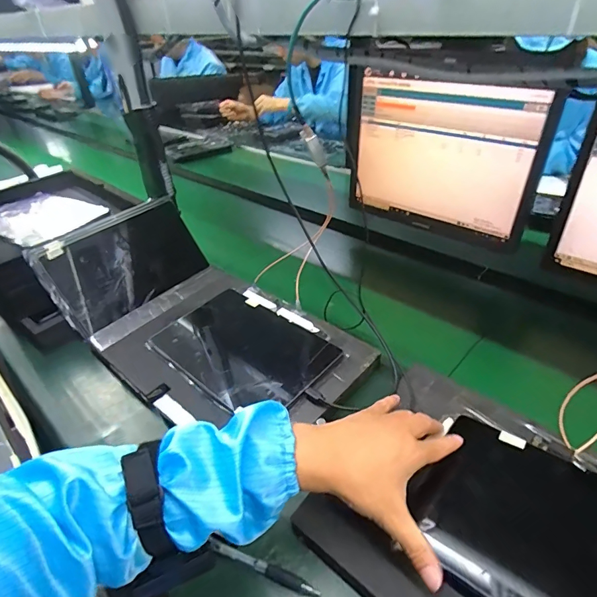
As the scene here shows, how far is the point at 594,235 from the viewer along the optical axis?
61.4cm

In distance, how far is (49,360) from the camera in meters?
0.62

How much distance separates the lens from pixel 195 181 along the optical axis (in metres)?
1.14

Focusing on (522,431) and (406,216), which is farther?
(406,216)

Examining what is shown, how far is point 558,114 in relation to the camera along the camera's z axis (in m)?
0.58

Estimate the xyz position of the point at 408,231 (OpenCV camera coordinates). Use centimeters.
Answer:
(23.6, -14.2, 85.4)

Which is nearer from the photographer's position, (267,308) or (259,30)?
(259,30)

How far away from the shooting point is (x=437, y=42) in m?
0.37

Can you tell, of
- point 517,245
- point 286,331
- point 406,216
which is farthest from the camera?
point 406,216

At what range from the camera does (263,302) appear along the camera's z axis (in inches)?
25.67

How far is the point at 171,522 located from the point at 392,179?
735 mm

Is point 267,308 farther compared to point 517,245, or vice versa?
point 517,245

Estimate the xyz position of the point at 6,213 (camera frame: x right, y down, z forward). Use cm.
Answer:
(-59.5, -17.3, 81.3)

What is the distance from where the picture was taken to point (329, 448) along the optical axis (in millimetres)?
350

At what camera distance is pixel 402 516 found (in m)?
0.34

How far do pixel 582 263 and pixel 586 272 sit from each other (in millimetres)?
16

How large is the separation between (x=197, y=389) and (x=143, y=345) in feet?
0.44

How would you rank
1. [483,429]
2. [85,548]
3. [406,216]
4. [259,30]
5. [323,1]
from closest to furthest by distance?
1. [85,548]
2. [323,1]
3. [483,429]
4. [259,30]
5. [406,216]

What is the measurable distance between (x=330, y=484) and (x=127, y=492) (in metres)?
0.16

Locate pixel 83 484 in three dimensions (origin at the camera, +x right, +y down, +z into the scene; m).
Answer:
(-0.157, 0.136, 0.292)

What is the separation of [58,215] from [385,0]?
72.3 cm

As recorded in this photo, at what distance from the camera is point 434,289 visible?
0.81 m

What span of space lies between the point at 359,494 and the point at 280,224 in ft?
2.36
